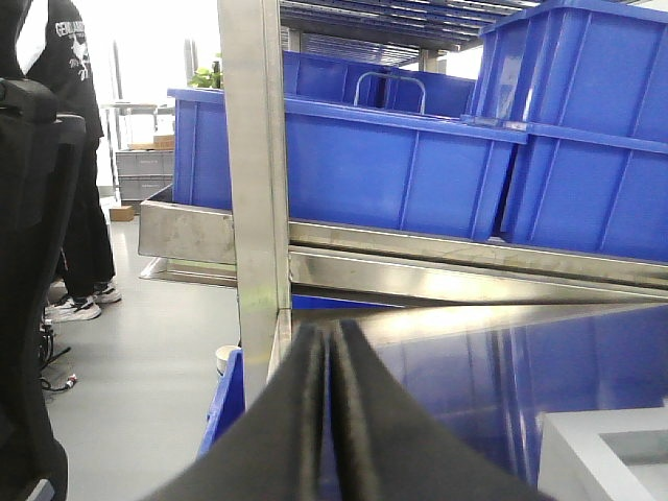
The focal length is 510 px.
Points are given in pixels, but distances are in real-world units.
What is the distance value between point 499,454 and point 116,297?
2465 millimetres

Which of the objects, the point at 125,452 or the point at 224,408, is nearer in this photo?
the point at 224,408

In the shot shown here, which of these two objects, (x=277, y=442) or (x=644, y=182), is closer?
(x=277, y=442)

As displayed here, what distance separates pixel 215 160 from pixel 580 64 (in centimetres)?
48.1

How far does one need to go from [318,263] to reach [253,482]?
56.5cm

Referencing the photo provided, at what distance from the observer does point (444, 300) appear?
65.7 cm

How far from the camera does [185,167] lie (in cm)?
67.1

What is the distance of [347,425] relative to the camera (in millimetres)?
80

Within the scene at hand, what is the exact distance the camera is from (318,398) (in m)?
0.090

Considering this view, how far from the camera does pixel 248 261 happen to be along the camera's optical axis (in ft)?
2.000

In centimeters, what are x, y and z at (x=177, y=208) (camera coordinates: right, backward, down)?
(-18.2, -64.7, -2.8)

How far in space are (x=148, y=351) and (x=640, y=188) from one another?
1.863m

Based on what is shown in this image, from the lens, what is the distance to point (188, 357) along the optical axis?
2020 millimetres

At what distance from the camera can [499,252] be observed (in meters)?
0.673

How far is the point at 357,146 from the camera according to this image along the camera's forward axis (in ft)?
2.209

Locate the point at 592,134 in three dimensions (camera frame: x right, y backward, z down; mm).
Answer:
(342, -661, -124)

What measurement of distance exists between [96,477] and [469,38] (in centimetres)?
148.7

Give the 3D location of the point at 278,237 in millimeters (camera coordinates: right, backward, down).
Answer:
(-53, -607, 8)

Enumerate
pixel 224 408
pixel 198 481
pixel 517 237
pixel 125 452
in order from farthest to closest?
pixel 125 452 > pixel 224 408 > pixel 517 237 > pixel 198 481

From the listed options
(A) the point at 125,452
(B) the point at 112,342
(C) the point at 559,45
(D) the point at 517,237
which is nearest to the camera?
(C) the point at 559,45

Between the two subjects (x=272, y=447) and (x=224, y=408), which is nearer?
(x=272, y=447)

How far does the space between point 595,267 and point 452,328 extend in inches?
9.78

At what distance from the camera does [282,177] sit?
0.593 meters
